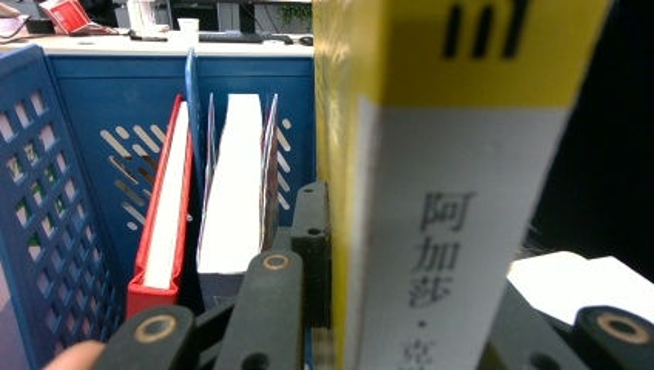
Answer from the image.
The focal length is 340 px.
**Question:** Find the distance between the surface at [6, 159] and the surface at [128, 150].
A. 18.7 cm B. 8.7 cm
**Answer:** B. 8.7 cm

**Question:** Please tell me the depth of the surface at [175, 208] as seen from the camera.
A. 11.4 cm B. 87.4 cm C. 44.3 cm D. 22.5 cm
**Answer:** A. 11.4 cm

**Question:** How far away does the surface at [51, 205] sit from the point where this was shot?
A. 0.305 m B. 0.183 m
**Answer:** B. 0.183 m

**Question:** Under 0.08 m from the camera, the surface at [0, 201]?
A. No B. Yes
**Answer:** A. No

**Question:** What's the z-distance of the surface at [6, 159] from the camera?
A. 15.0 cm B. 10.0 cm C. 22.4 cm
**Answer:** A. 15.0 cm

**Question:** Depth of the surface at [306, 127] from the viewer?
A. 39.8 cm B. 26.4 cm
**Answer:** B. 26.4 cm

